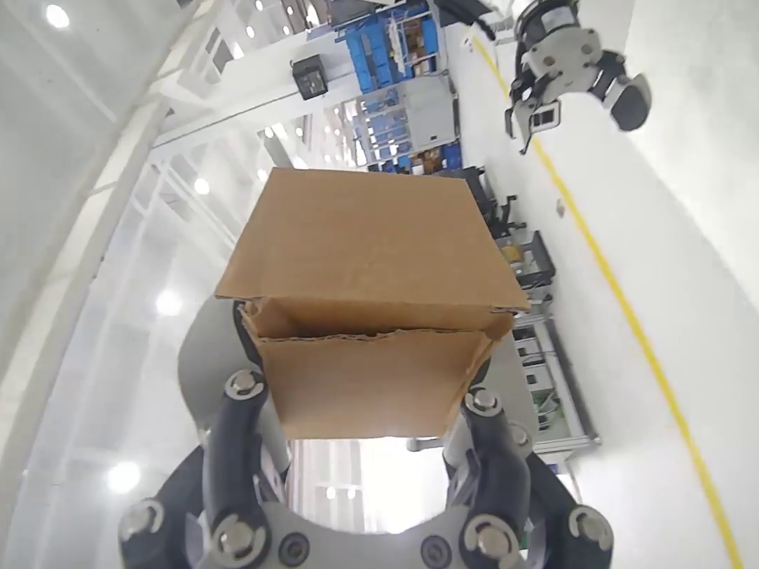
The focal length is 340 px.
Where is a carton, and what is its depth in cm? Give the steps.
Position in the image: (368, 272)
Opposite edges: (236, 302), (517, 311)
Size in the image = sqrt((517 - 236)**2 + (311 - 302)**2) = 281 px
Real size ~ 7.7 cm
Distance from the camera = focal length * real size / size in the image = 340 * 7.7 / 281 = 9.3 cm
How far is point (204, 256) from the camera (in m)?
7.377
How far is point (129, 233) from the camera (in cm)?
564.8
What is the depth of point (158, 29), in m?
6.470
